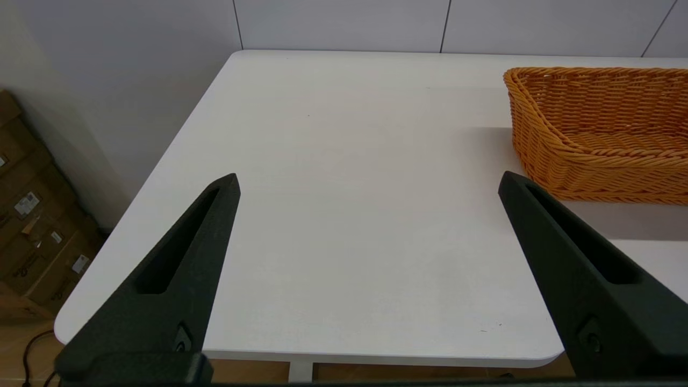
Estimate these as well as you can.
Who's farther from the camera here, point (x=99, y=188) or point (x=508, y=234)?
A: point (x=508, y=234)
B: point (x=99, y=188)
Answer: B
Which would the camera see as farther away: point (x=648, y=305) or point (x=463, y=123)?
A: point (x=648, y=305)
B: point (x=463, y=123)
Answer: B
Give the depth of point (x=398, y=264) relative to the camera.
A: 0.70 m
B: 0.33 m
Answer: B
How far back from the lens is point (x=270, y=152)?
A: 0.93 m
B: 3.90 m
C: 0.45 m
D: 1.90 m
Answer: C
Tell me the distance between the camera and point (x=276, y=334).
A: 0.55 m
B: 1.06 m
C: 0.28 m
Answer: C
How distant is point (x=276, y=334) from point (x=508, y=234)?
A: 0.79 m
B: 0.25 m
C: 0.45 m
D: 1.40 m
Answer: B
What is the direct line distance between point (x=398, y=264) and point (x=270, y=152)?
A: 0.05 m
B: 0.11 m
C: 0.23 m
Answer: C
